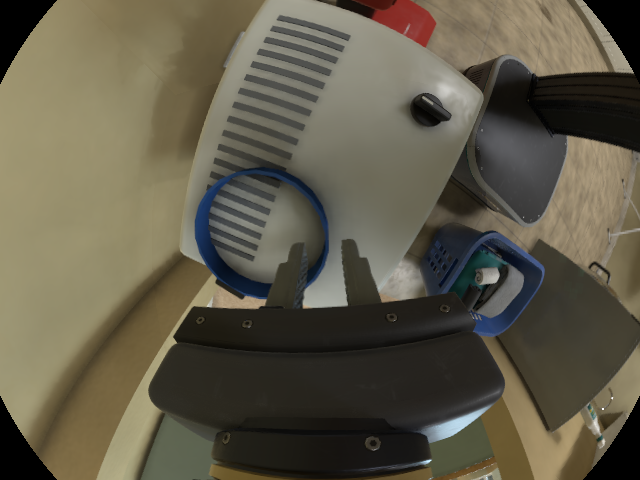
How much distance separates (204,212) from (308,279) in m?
0.122

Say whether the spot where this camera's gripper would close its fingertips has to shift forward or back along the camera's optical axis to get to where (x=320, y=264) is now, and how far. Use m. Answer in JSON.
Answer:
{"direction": "forward", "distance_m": 0.035}

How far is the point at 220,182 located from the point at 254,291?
117mm

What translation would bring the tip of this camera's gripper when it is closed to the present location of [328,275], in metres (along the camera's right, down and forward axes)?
(0.006, 0.029, 0.064)

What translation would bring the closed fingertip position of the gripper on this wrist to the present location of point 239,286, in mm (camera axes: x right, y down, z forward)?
(-89, 40, 51)

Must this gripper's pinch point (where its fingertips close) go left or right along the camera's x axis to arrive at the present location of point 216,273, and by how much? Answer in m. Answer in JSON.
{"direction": "left", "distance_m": 0.110}

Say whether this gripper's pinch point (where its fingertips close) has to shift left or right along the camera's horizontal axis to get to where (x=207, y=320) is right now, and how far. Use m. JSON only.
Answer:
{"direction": "left", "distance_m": 0.047}

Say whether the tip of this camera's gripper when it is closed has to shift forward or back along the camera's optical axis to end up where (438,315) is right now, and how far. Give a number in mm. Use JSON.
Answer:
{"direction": "back", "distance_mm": 100}

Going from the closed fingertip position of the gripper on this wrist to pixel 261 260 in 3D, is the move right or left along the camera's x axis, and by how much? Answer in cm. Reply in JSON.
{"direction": "left", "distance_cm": 6.5}

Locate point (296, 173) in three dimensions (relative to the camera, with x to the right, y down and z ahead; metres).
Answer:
(-0.021, -0.059, 0.184)

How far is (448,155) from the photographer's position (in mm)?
170

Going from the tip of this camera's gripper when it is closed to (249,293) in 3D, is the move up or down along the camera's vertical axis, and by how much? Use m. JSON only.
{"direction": "down", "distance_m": 0.047}

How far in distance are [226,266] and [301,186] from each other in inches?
5.00

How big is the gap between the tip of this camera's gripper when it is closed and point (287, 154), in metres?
0.090

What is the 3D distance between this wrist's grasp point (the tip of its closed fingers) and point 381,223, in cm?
7.3

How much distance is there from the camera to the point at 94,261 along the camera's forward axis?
17.4 centimetres

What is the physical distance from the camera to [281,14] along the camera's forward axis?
116 mm

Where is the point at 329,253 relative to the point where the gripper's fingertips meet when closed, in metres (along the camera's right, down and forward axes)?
(0.006, 0.004, 0.053)

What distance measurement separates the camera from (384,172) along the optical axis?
181mm

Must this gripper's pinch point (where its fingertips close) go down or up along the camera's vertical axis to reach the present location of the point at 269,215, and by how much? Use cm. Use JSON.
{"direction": "up", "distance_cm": 3.3}
